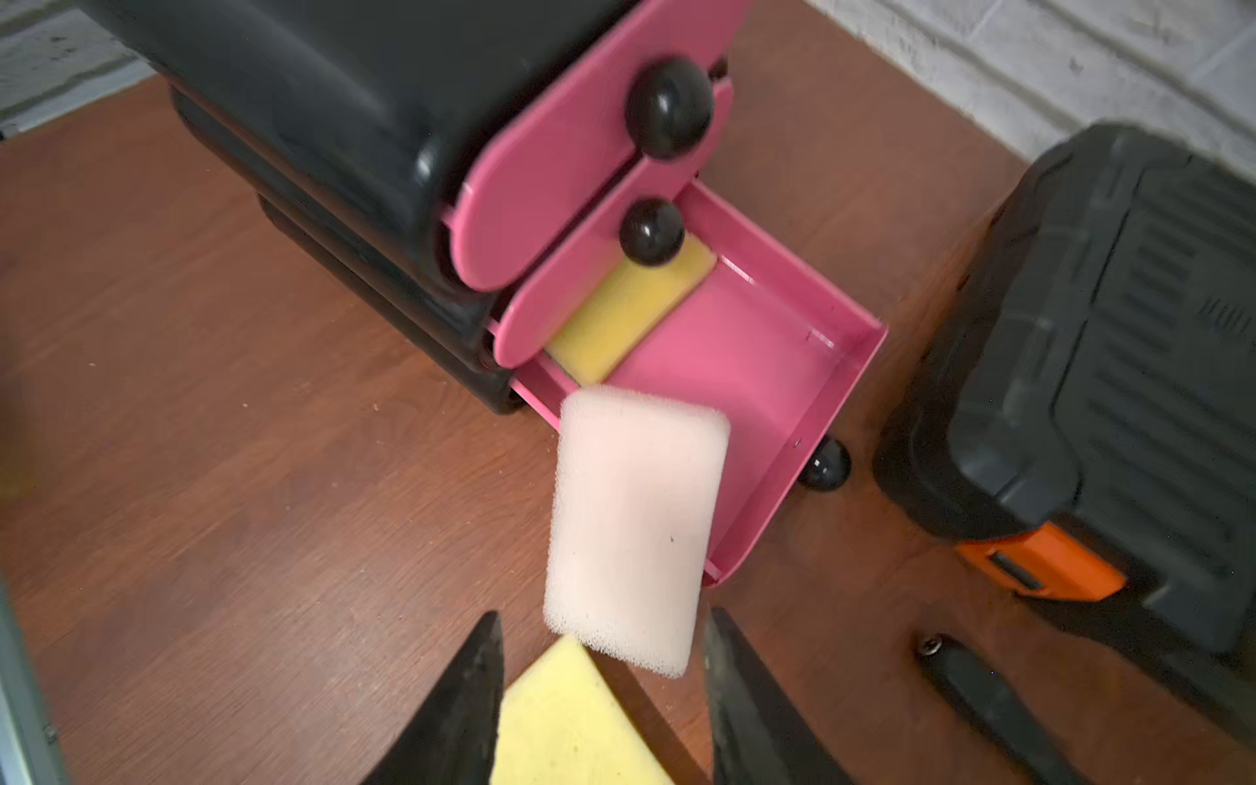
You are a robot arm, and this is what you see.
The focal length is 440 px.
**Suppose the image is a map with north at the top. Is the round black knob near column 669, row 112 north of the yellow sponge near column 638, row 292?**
yes

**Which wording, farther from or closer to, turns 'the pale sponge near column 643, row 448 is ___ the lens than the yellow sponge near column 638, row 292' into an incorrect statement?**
farther from

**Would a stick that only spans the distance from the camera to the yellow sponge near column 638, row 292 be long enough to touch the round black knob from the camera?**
yes

